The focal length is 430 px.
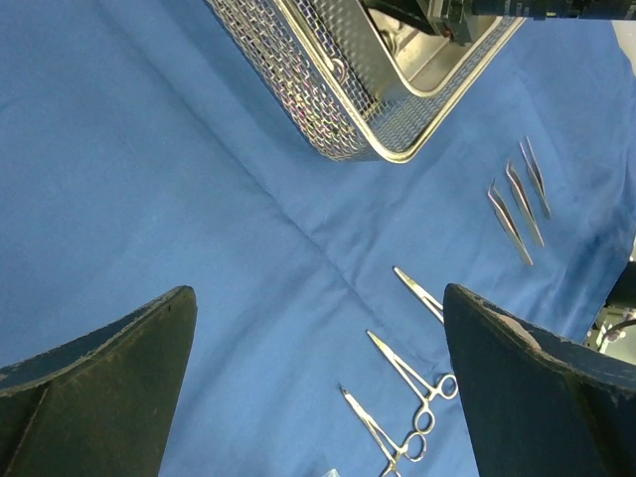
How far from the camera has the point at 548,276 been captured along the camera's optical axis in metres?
0.493

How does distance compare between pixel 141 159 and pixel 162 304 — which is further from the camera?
pixel 141 159

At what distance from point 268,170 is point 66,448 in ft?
0.773

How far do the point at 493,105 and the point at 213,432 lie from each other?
390 mm

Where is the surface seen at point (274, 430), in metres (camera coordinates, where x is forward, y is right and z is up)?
(0.299, -0.030, -0.134)

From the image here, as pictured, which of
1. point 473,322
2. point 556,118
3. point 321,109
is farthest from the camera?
point 556,118

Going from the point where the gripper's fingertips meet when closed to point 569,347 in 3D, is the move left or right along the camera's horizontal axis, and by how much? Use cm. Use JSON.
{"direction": "right", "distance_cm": 5.3}

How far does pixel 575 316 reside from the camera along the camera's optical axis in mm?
512

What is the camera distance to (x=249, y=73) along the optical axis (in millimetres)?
286

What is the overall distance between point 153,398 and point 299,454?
0.233 meters

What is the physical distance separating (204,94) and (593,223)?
0.514 meters

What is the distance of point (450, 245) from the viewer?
15.75 inches

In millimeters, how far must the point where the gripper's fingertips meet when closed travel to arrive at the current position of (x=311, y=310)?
169

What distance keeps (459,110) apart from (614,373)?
37.0 centimetres

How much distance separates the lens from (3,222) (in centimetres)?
21.3

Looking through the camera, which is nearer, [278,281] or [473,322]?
[473,322]

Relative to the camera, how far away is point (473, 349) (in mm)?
117

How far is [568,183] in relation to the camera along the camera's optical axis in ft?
1.700

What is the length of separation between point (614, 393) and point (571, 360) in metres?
0.021

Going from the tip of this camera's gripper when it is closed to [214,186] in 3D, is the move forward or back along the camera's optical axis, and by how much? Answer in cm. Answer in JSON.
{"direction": "forward", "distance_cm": 12.4}

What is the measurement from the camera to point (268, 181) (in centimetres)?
29.4

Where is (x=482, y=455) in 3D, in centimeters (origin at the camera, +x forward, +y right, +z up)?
(11.1, 4.3, -5.7)

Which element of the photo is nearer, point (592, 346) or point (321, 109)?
point (321, 109)

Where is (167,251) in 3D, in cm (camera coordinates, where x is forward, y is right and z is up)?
(25.7, -9.0, -0.8)

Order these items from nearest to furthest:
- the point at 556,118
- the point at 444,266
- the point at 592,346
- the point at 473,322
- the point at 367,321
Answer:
the point at 473,322 < the point at 367,321 < the point at 444,266 < the point at 556,118 < the point at 592,346

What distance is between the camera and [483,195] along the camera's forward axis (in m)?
0.427

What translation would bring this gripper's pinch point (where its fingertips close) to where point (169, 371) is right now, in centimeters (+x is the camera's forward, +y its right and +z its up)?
(-2.8, -4.2, -1.8)
